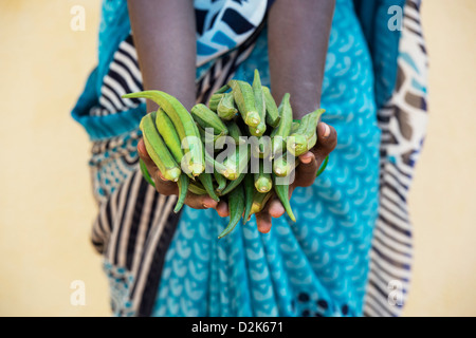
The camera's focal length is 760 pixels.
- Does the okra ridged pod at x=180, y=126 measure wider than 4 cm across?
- No.
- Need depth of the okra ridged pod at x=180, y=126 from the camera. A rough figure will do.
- That's 87 cm.
